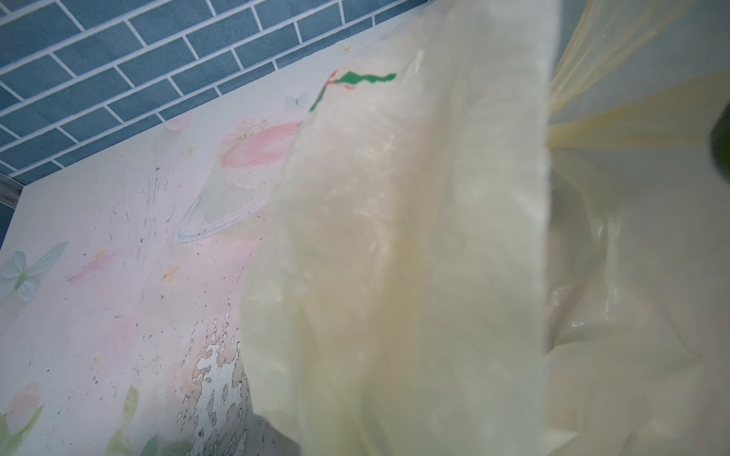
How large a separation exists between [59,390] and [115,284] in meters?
0.115

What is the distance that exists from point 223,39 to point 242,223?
0.351 metres

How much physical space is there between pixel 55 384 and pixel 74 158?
0.423 meters

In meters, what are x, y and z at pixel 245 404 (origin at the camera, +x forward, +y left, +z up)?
(0.238, 0.103, -0.138)

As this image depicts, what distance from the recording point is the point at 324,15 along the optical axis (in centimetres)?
49.2

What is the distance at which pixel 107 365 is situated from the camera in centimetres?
28.0

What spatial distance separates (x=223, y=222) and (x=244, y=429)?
0.230 metres

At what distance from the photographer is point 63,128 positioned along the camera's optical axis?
1.484ft

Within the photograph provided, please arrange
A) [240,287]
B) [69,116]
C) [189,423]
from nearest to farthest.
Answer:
[189,423], [240,287], [69,116]

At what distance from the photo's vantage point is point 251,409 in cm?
23.6

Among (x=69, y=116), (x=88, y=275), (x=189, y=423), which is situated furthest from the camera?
(x=69, y=116)

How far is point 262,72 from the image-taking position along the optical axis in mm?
517

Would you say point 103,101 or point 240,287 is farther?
point 103,101

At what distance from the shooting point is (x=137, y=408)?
0.834ft

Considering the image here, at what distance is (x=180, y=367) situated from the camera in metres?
0.265

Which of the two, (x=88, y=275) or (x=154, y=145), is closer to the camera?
(x=88, y=275)

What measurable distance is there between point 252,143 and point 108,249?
245mm

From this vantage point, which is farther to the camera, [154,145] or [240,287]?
[154,145]

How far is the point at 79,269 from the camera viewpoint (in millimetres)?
351

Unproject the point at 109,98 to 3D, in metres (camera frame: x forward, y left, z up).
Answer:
(0.451, 0.436, 0.244)

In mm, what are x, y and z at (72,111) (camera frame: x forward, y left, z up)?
(441, 490, 218)

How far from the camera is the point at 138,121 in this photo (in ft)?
1.625

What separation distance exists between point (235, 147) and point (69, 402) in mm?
350
